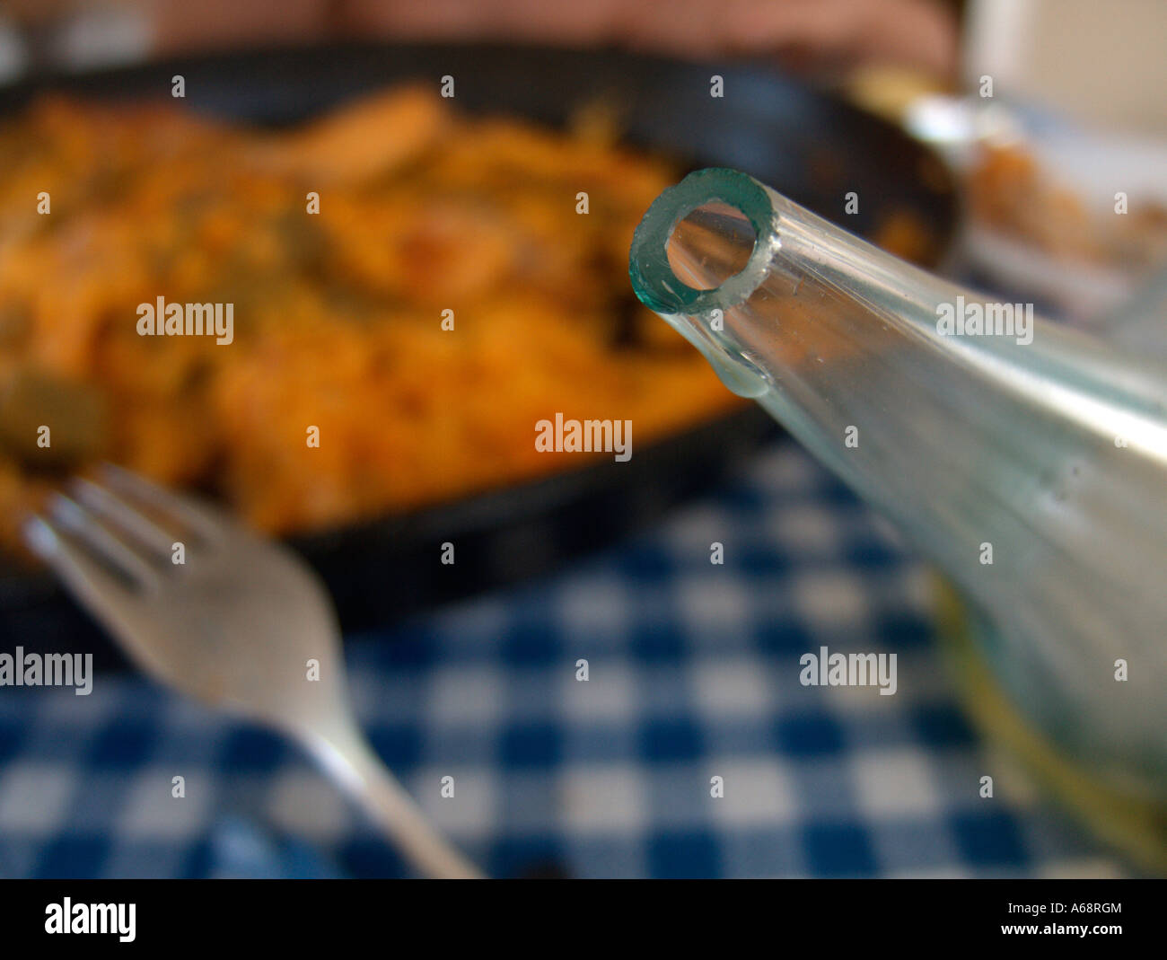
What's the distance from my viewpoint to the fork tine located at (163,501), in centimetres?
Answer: It's 32.4 cm away.
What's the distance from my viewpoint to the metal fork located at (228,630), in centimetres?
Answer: It's 30.1 cm away.
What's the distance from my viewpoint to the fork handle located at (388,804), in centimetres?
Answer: It's 28.2 cm away.
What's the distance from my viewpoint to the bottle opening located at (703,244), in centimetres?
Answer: It's 19.3 cm away.
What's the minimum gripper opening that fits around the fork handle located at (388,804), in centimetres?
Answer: 0.8 cm or so.
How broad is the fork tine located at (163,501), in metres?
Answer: Roughly 0.005 m.
